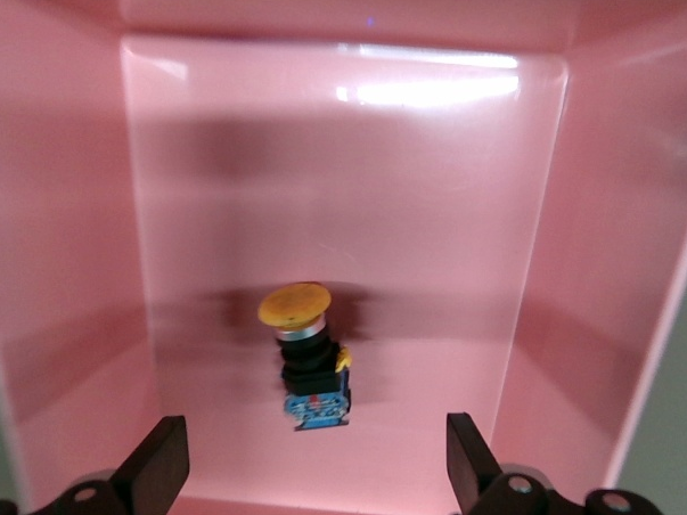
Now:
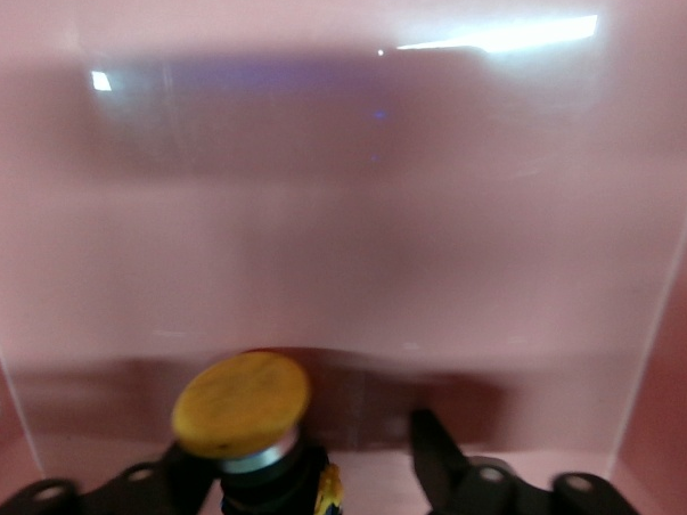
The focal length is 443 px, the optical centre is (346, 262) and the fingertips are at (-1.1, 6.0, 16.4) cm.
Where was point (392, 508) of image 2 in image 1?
[381, 388]
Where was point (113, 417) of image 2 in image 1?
[209, 328]
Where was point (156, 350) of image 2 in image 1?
[239, 285]
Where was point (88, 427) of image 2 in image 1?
[192, 336]
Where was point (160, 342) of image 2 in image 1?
[241, 280]
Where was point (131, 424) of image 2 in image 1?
[220, 333]
